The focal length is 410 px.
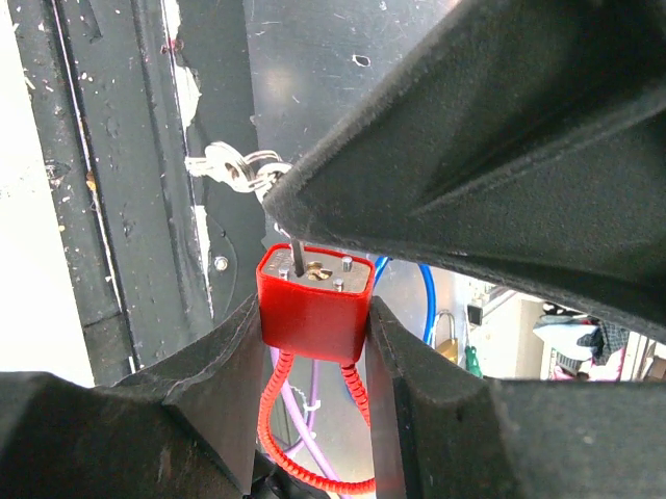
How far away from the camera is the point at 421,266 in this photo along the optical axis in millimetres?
520

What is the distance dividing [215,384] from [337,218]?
0.136ft

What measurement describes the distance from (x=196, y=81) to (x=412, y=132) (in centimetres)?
26.5

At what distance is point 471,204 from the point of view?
0.246ft

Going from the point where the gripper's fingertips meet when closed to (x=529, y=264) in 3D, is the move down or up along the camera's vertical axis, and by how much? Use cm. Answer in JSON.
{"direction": "up", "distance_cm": 1.7}

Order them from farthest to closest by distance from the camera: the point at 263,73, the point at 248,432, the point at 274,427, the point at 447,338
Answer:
1. the point at 447,338
2. the point at 274,427
3. the point at 263,73
4. the point at 248,432

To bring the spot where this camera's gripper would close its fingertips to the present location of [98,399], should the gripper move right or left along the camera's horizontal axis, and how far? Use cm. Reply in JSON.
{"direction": "left", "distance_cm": 1.7}

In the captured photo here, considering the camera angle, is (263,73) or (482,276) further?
(263,73)

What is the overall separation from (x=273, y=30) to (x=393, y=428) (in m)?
0.34

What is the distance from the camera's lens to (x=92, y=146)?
25.4cm

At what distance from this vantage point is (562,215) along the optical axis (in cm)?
7.0

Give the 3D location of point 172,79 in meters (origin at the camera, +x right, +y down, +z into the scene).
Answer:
(-0.112, -0.120, 0.278)

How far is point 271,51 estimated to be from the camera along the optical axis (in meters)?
0.33

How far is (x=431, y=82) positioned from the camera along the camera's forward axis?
64 mm

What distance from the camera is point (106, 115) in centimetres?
25.6

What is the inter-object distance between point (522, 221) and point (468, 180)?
13 mm

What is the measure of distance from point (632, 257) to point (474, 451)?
53 mm

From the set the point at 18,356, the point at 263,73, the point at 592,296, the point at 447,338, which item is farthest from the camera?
the point at 447,338

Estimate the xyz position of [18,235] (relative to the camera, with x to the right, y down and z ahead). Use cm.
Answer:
(-18.3, -1.1, 23.2)

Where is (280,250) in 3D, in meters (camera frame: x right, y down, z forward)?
(-0.017, -0.001, 0.125)

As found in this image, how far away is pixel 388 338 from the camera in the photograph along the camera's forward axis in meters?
0.10

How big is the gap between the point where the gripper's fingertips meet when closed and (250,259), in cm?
21.0

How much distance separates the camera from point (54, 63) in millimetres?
234

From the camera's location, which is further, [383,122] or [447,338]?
[447,338]

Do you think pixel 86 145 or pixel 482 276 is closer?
pixel 482 276

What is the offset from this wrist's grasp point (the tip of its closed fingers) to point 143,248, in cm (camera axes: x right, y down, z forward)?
(-13.0, -2.3, 13.7)

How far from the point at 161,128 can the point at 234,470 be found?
25.4 centimetres
